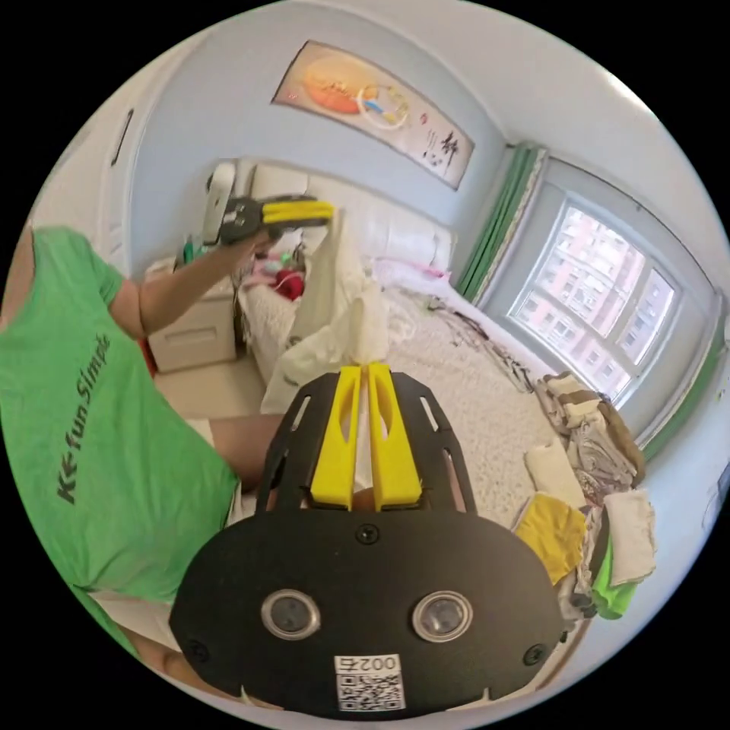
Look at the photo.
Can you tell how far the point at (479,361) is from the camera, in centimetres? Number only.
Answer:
115.6
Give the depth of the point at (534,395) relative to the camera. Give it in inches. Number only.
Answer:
41.6
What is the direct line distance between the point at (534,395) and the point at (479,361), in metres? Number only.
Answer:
0.420
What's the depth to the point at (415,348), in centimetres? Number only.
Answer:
101.4
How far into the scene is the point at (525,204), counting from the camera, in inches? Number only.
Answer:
65.7
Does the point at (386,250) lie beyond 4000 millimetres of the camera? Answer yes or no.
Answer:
no
